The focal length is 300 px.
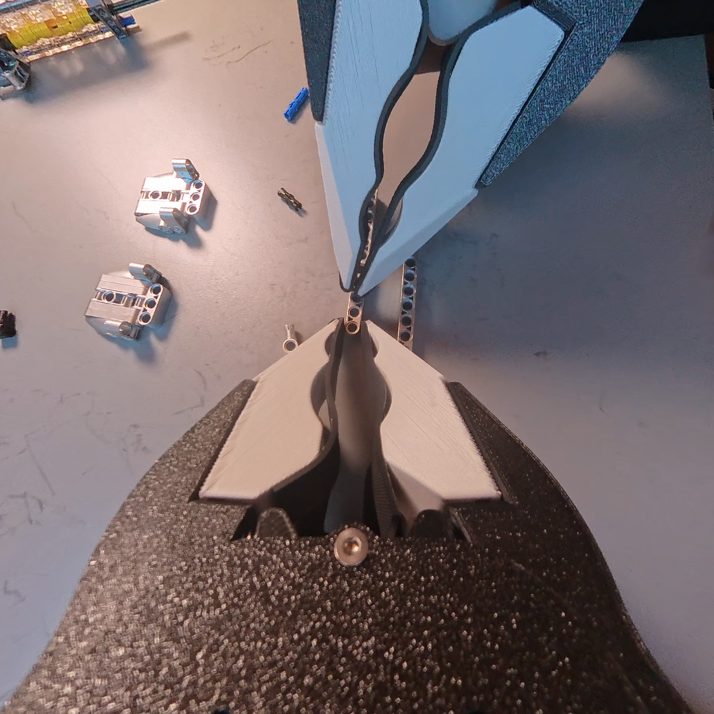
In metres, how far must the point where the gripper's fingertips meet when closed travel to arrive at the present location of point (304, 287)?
0.038

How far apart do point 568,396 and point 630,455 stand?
0.034 meters

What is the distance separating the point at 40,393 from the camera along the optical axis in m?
0.155

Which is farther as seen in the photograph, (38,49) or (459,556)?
(38,49)

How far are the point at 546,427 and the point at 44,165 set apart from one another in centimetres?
33.1

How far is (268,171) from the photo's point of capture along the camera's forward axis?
0.598 ft

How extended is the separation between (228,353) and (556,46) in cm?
16.5

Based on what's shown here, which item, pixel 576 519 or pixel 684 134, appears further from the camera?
pixel 684 134

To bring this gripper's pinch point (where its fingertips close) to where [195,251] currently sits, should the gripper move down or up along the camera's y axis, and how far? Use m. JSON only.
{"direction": "up", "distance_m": 0.046}

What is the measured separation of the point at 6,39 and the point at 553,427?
1.323 ft

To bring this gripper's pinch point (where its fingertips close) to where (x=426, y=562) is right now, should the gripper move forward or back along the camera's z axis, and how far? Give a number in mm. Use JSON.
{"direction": "back", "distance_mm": 103}

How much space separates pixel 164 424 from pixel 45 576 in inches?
3.16

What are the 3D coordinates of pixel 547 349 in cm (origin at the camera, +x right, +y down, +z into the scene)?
(9.4, -0.4, 14.8)

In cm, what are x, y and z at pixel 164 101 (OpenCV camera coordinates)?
(-12.8, -17.0, 20.0)

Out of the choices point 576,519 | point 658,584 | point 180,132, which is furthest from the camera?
point 180,132

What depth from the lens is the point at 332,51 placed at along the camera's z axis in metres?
0.089

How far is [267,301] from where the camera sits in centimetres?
16.2

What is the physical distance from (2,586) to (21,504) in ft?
0.110

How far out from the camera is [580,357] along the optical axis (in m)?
0.146

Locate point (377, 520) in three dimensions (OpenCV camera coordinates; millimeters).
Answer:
(9, 73, 133)

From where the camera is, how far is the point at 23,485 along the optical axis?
145mm

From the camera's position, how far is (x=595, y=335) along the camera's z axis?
0.485 feet

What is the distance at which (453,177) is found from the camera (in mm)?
105

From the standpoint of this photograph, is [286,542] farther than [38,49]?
No

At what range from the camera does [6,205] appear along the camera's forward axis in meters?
0.185

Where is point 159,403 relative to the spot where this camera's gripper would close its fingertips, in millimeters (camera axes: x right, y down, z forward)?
(-100, 38, -1)

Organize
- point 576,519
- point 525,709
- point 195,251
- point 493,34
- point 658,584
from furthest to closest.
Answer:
point 195,251 > point 658,584 > point 493,34 > point 576,519 > point 525,709
